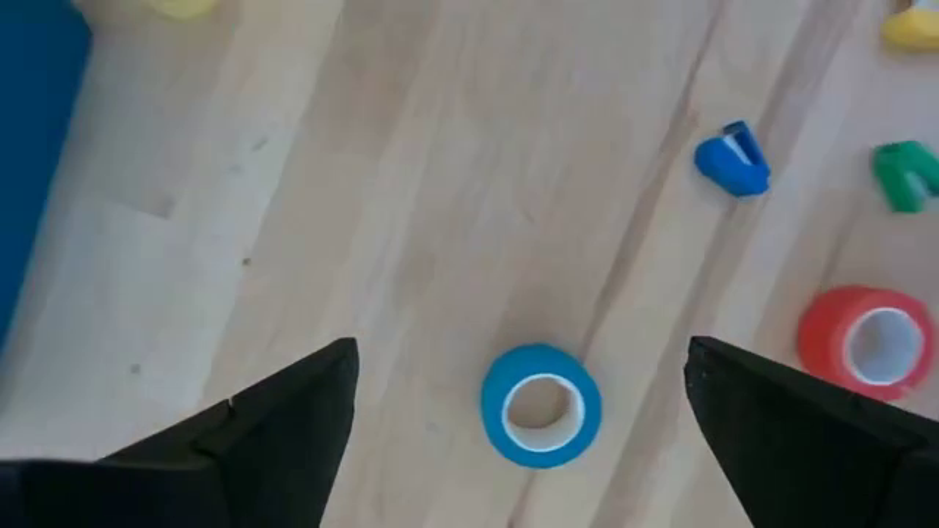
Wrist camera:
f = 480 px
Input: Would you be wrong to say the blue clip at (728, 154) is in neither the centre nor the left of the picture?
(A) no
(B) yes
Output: A
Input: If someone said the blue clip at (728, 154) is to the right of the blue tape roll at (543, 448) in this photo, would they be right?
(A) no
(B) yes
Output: B
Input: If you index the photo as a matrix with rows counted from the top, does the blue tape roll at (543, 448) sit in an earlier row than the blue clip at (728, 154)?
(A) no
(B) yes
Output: A
